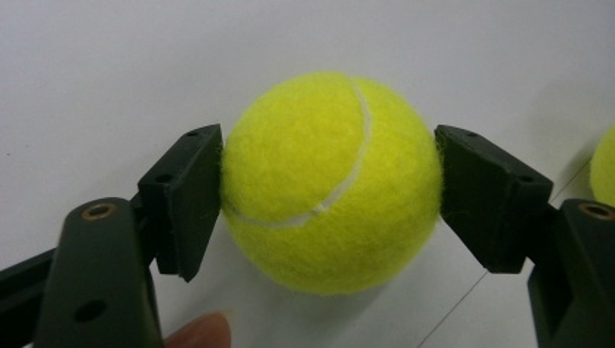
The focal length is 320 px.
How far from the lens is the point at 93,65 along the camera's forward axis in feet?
0.465

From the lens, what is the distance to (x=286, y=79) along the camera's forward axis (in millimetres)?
149

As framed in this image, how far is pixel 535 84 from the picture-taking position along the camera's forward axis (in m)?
0.164

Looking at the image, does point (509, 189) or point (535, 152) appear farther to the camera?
point (535, 152)

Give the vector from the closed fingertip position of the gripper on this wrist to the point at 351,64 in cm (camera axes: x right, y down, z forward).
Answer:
(1.7, -5.0, 4.8)

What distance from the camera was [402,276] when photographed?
0.124m

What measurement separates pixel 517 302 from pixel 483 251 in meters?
0.062

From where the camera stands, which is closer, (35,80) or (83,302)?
(83,302)

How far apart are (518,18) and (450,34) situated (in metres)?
0.047

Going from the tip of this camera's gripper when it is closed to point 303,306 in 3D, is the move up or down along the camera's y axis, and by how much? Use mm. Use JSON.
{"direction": "down", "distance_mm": 54}

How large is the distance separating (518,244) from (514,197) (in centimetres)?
1.4

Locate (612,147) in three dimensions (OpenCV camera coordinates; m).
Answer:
(0.121, -0.011, 0.123)

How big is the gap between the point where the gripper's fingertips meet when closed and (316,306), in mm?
55

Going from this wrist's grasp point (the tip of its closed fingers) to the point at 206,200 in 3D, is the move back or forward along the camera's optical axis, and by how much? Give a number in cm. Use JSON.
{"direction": "back", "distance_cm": 1.7}

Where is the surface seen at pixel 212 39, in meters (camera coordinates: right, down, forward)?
(-0.046, -0.065, 0.153)

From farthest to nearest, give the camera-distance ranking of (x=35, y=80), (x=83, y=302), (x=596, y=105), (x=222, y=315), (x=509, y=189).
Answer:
(x=596, y=105), (x=35, y=80), (x=222, y=315), (x=509, y=189), (x=83, y=302)

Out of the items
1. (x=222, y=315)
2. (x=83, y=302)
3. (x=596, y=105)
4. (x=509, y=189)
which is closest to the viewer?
(x=83, y=302)

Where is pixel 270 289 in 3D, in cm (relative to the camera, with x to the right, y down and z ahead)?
(-1.4, 4.3, 11.7)

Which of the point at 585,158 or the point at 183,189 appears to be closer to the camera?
the point at 183,189

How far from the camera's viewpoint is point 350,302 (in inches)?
4.67

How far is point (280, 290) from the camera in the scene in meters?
0.118

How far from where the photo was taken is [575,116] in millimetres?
160

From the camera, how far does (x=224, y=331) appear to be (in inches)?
4.36

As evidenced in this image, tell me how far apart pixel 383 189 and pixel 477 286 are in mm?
86

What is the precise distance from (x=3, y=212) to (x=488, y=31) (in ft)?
0.789

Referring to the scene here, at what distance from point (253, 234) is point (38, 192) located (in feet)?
0.321

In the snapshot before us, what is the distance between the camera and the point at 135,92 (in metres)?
0.139
